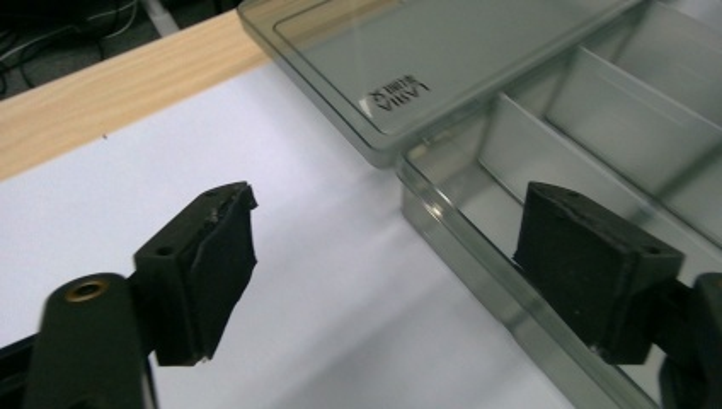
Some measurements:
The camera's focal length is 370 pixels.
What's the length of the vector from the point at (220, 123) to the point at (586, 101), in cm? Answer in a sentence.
distance from the point at (220, 123) to the point at (586, 101) is roughly 18.0 cm

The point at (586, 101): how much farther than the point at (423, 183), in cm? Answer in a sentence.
Along the optical axis, the point at (586, 101) is offset behind the point at (423, 183) by 4.1 cm.

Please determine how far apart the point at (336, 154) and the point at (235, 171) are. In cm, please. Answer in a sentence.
Measured point to point, the point at (336, 154) and the point at (235, 171) are 5.0 cm apart.

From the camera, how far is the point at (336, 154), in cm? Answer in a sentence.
Along the camera's viewing axis, the point at (336, 154) is 18.4 cm out.

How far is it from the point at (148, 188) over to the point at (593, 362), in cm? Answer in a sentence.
Measured point to point, the point at (148, 188) and the point at (593, 362) are 18.7 cm apart.

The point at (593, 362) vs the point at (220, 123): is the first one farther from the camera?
no

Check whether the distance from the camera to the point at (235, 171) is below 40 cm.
yes

